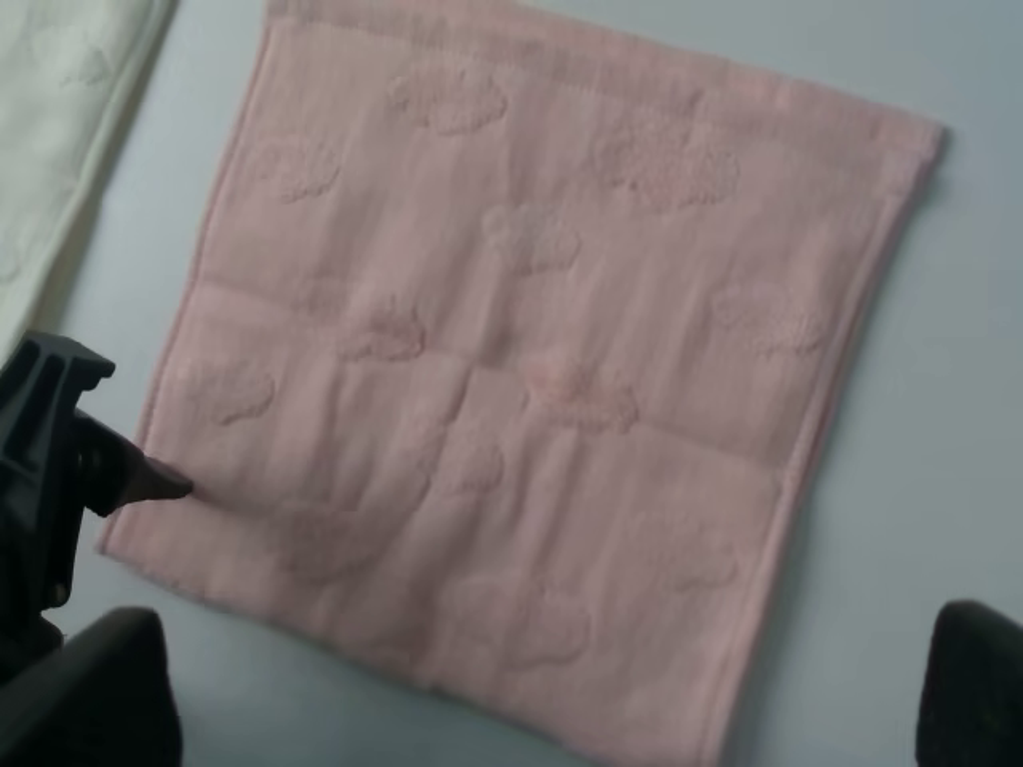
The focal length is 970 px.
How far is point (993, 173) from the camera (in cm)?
34.0
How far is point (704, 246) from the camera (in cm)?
35.5
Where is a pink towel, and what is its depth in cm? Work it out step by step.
Location: (528, 401)
Edge pixels: (387, 672), (618, 32)
Span in pixels = √((618 − 387)² + (672 − 32)²) = 680 px
Actual span ≈ 25.5 cm
Depth = focal length × actual span ÷ span in pixels = 970 × 25.5 ÷ 680 = 36.4 cm
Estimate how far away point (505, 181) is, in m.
0.367
